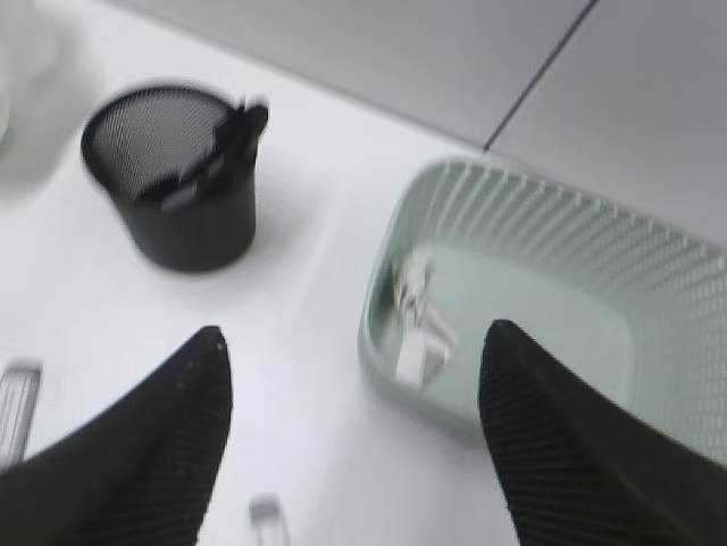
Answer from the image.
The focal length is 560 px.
In this image, the depth of the desk @ (308, 262) is roughly thirty-six centimetres.
From the lens, the basket @ (545, 228) is about thirty-six centimetres away.
In camera coordinates, the spot at pixel (669, 329) has a depth of thirty-five centimetres.
The spot at pixel (637, 71) is at a depth of thirty-three centimetres.
Looking through the camera, the spot at pixel (261, 215) is about thirty-seven centimetres away.
